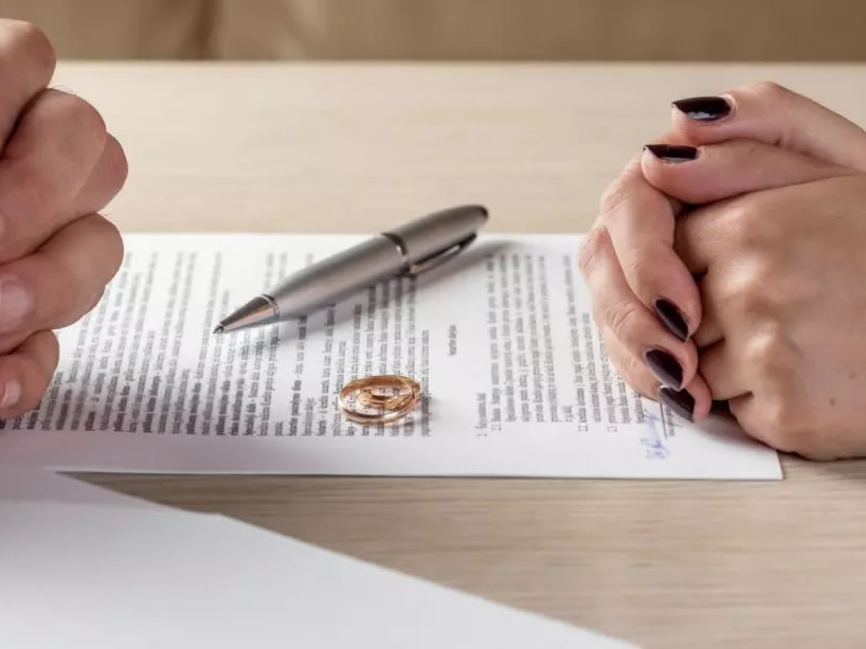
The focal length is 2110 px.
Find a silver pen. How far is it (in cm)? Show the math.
Position in the image: (363, 267)
Edge pixels: (215, 328), (486, 214)
Size in pixels = sqrt((486 - 215)**2 + (328 - 214)**2) = 294 px
Physical size ~ 10.5 cm
Distance = focal length * physical size / size in pixels = 2110 * 10.5 / 294 = 75.4 cm
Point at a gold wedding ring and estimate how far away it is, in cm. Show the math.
Position in the image: (379, 399)
Edge pixels: (340, 404), (420, 393)
Size in pixels = sqrt((420 - 340)**2 + (404 - 393)**2) = 81 px
Physical size ~ 2.6 cm
Distance = focal length * physical size / size in pixels = 2110 * 2.6 / 81 = 67.7 cm
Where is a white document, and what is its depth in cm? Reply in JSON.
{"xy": [295, 374], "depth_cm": 69.0}
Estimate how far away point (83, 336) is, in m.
0.72
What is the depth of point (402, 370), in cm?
69.0
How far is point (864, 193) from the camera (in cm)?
66.3
